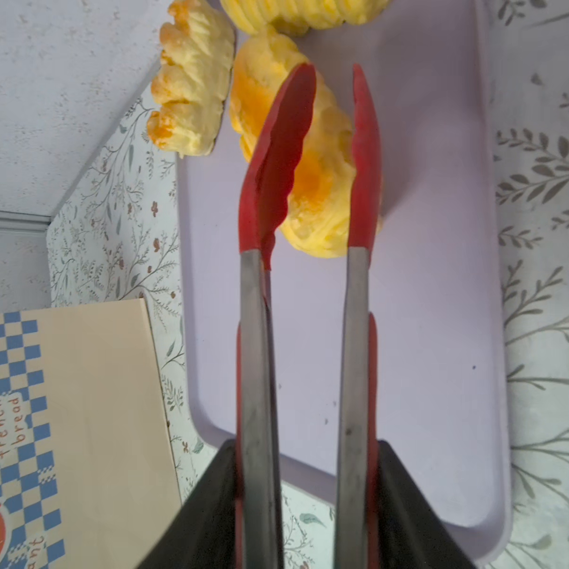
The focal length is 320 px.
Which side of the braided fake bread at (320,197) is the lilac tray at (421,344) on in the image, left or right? Right
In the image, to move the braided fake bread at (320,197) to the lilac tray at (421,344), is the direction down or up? Down
